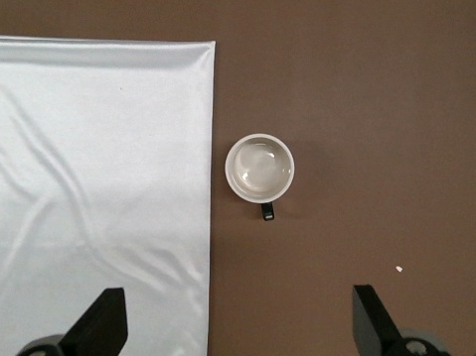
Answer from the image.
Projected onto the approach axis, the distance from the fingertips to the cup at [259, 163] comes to 0.446 m.
